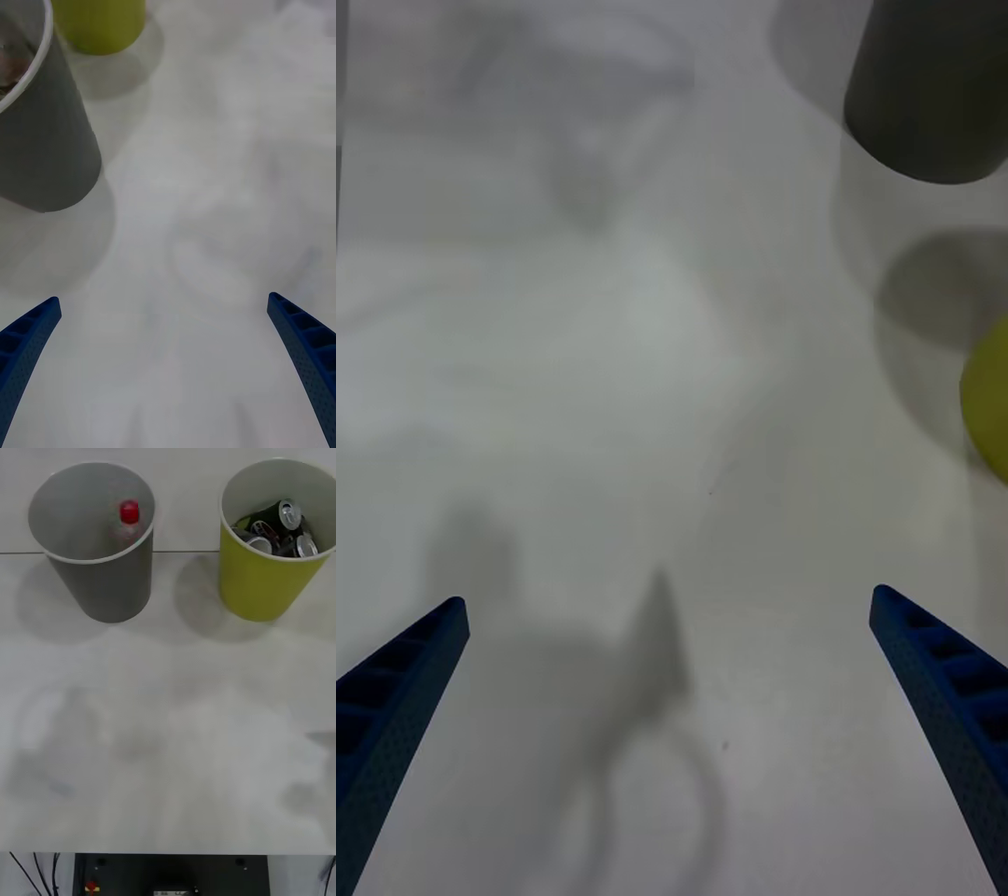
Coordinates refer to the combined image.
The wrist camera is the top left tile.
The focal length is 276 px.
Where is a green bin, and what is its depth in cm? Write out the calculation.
Location: (101, 25)
Opposite edges: (58, 27), (143, 27)
Apparent size = 143 − 58 = 85 px
Physical size ≈ 14.6 cm
Distance from the camera = focal length × physical size / apparent size = 276 × 14.6 / 85 = 47.4 cm
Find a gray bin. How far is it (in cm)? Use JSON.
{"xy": [42, 140], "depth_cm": 25.6}
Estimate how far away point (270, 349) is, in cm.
35.2
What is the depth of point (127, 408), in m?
0.34
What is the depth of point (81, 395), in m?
0.35
